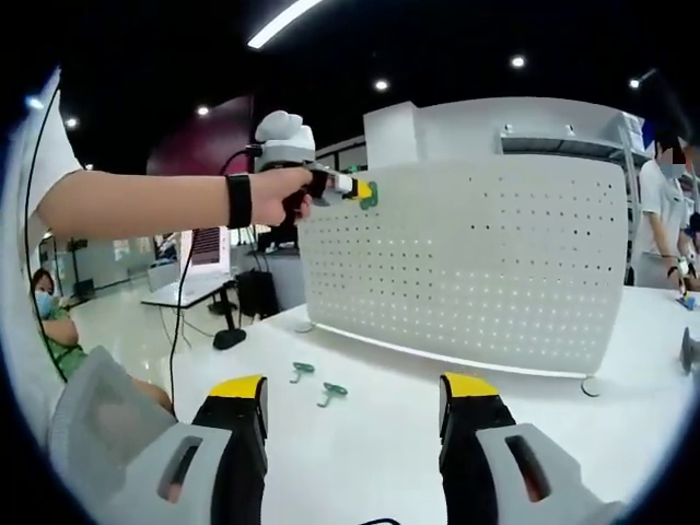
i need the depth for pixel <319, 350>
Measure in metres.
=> 0.49 metres
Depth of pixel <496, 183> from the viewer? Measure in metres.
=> 0.29 metres
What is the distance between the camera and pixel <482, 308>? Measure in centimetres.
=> 35 centimetres
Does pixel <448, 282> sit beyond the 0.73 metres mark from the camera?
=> No
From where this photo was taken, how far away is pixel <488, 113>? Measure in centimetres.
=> 191 centimetres
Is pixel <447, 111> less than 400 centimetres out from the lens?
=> Yes
